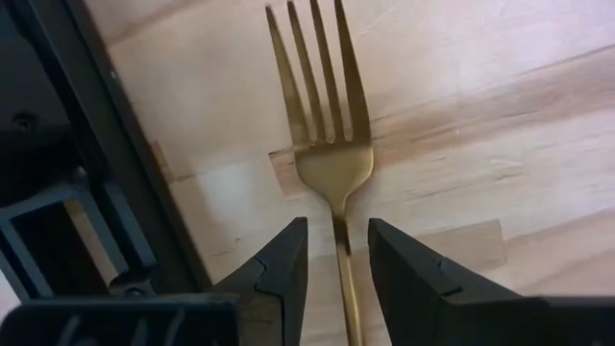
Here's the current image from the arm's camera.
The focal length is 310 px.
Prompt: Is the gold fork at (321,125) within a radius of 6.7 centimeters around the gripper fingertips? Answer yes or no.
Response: yes

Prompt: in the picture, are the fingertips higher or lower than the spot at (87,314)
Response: higher

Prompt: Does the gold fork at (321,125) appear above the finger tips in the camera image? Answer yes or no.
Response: yes

